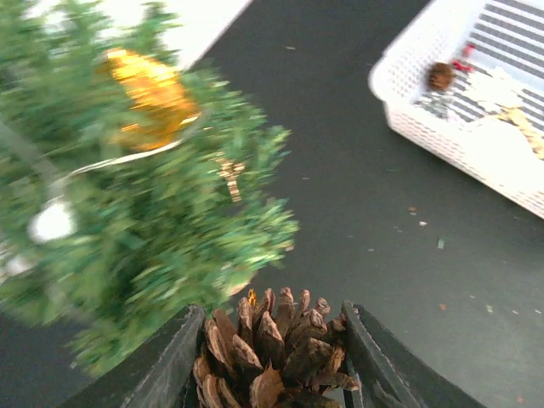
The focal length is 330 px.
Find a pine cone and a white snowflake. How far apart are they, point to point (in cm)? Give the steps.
Pine cone: at (440, 74), depth ≈ 48.7 cm
White snowflake: at (494, 91), depth ≈ 50.1 cm
Gap across the image ≈ 9.1 cm
Depth gap = 50.1 - 48.7 = 1.4 cm
Total distance = √(gap across the image² + depth gap²) = √(9.1² + 1.4²) = 9.2 cm
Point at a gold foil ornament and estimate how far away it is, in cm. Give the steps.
Location: (150, 82)
Opposite edges: (142, 56), (165, 145)
Size in the image = √((165 - 142)² + (145 - 56)²) = 92 px
Actual size ≈ 4.1 cm
Depth = focal length · actual size / size in the image = 330 · 4.1 / 92 = 14.7 cm
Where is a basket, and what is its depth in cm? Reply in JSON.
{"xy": [505, 29], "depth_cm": 48.3}
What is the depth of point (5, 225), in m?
0.142
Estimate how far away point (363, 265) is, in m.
0.437
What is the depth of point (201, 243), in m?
0.186
